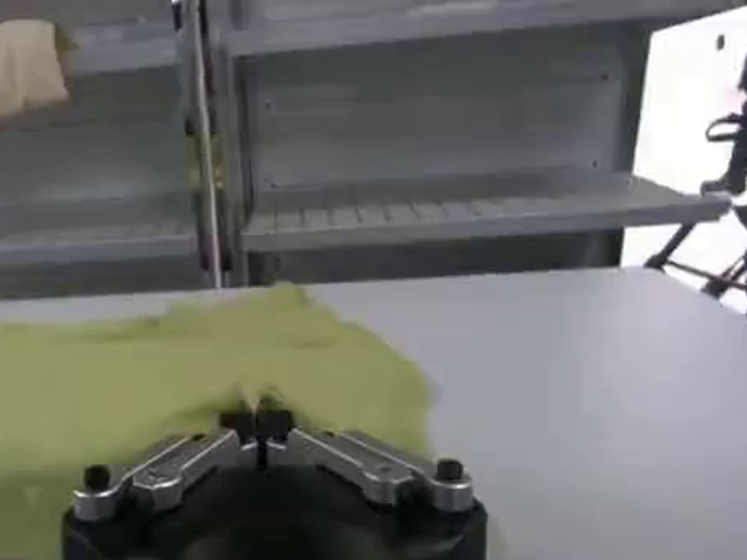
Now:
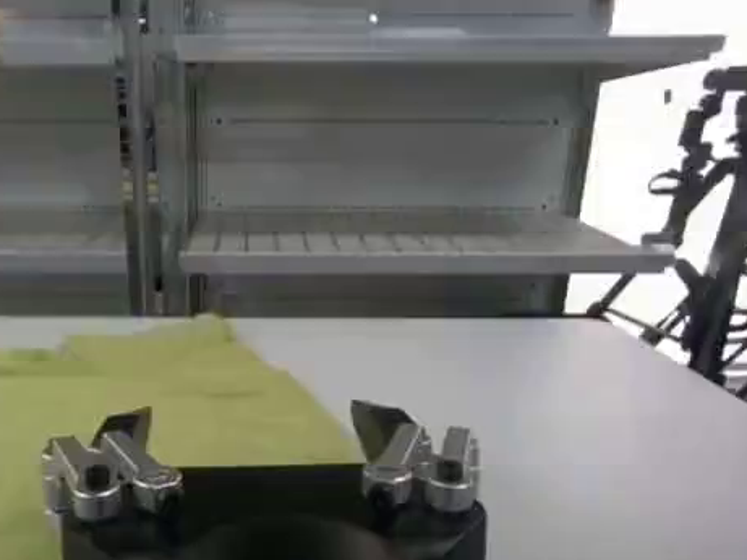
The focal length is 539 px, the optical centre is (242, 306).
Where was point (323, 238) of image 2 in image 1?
[374, 210]
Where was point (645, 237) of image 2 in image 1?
[704, 185]
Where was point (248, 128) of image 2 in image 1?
[297, 110]
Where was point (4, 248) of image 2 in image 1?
[84, 239]
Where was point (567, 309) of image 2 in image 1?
[625, 263]
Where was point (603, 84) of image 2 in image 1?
[654, 34]
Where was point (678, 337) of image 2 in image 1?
[743, 285]
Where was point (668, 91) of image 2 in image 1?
[721, 36]
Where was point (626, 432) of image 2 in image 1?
[657, 357]
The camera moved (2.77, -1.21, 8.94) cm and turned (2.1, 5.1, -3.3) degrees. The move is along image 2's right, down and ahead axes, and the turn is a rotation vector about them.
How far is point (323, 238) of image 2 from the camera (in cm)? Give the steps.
In image 1: (374, 210)
Lens distortion: small
Without the rotation = (374, 210) rotated by (-2.1, -5.1, 3.3) degrees = (328, 238)
Shift in x = 328 - 323 = 5 px, too small to triangulate
Estimated depth ≈ 109.9 cm
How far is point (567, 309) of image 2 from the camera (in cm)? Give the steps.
In image 1: (625, 263)
Lens distortion: small
Without the rotation = (625, 263) rotated by (-2.1, -5.1, 3.3) degrees = (558, 304)
Shift in x = 558 - 567 = -9 px, too small to triangulate
Estimated depth ≈ 138.5 cm
